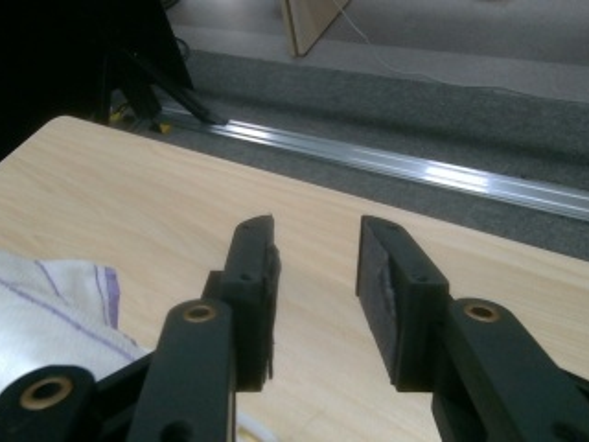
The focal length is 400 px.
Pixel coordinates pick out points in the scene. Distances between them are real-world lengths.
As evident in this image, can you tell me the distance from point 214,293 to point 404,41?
173.4 centimetres

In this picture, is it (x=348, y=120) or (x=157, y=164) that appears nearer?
(x=157, y=164)

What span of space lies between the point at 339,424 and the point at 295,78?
1.479 meters

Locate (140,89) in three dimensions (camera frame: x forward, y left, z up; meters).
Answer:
(1.451, 0.568, 0.486)

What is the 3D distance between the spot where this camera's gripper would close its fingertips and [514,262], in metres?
0.260

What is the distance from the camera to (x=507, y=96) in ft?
4.309

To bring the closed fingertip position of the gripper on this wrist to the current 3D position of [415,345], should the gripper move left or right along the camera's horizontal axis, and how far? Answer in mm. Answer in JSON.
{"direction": "right", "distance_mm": 18}

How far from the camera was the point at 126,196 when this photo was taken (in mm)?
434

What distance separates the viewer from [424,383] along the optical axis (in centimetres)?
7.7

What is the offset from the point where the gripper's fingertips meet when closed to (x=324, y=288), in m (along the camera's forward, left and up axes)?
(0.214, -0.020, -0.048)

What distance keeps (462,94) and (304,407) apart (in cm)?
133.1

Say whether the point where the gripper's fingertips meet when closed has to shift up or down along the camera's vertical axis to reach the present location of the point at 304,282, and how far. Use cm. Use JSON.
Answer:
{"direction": "down", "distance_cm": 4.5}

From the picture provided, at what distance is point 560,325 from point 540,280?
34 mm

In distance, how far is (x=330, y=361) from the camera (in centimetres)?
29.1

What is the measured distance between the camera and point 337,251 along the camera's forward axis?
1.135 ft

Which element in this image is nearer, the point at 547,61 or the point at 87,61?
the point at 87,61

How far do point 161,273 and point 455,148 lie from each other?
108.1 cm

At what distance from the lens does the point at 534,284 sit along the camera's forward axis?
30.0 cm

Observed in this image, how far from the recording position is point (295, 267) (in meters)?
0.343

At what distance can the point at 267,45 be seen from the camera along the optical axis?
1754mm

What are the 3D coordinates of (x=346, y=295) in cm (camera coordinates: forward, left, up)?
(31.9, -4.1, -5.9)

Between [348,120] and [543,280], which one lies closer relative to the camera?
[543,280]

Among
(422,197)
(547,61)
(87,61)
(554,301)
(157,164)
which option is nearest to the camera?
(554,301)

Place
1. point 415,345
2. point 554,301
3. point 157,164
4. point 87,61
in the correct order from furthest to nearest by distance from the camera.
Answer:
point 87,61
point 157,164
point 554,301
point 415,345

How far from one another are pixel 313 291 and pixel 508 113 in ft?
3.970

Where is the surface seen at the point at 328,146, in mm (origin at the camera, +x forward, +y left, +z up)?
(1285, -107, 238)

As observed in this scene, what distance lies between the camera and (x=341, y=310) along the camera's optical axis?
12.33 inches
